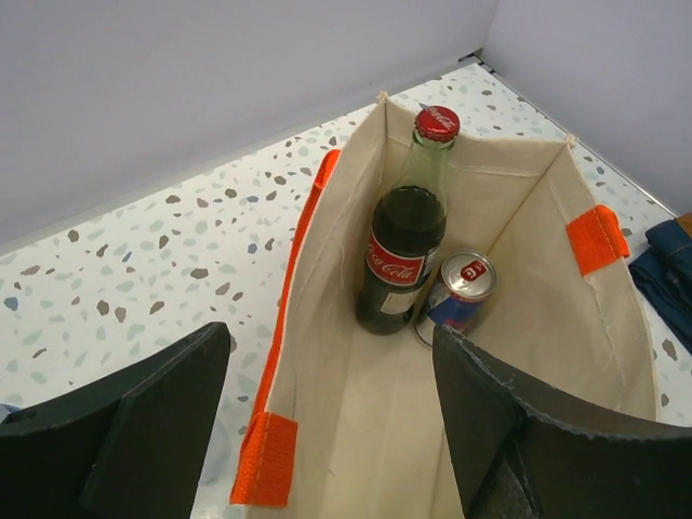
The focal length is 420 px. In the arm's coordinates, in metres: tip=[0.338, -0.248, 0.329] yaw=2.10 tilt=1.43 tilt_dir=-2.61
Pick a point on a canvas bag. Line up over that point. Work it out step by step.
Canvas bag: at (344, 442)
Going straight down, the gripper lands at: (329, 464)
Gap right in the picture ≈ 0.015 m
Gap up in the picture ≈ 0.021 m
Picture right, in the arm's axes = (cos(yaw), sin(yaw)) = (cos(2.10), sin(2.10)) = (-0.505, 0.863)
Picture up, in the arm's axes = (-sin(yaw), cos(yaw)) = (-0.863, -0.505)
Move = gap right * picture right + gap up * picture up = 0.015 * (-0.505, 0.863) + 0.021 * (-0.863, -0.505) = (-0.026, 0.002) m
Goal = tip + move = (0.338, -0.248) + (-0.026, 0.002) = (0.312, -0.246) m
Length of the move = sqrt((-0.026)^2 + 0.002^2) = 0.026 m
Lined up to begin with (within 0.02 m)? 0.026 >= 0.02, so no
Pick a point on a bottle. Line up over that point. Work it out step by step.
Bottle: at (409, 218)
Going straight down, the gripper lands at: (329, 464)
Gap right in the picture ≈ 0.057 m
Gap up in the picture ≈ 0.144 m
Picture right, in the arm's axes = (cos(yaw), sin(yaw)) = (cos(2.10), sin(2.10)) = (-0.505, 0.863)
Picture up, in the arm's axes = (-sin(yaw), cos(yaw)) = (-0.863, -0.505)
Move = gap right * picture right + gap up * picture up = 0.057 * (-0.505, 0.863) + 0.144 * (-0.863, -0.505) = (-0.153, -0.024) m
Goal = tip + move = (0.338, -0.248) + (-0.153, -0.024) = (0.185, -0.272) m
Length of the move = sqrt((-0.153)^2 + (-0.024)^2) = 0.155 m
Lined up to begin with (within 0.02 m)? 0.155 >= 0.02, so no
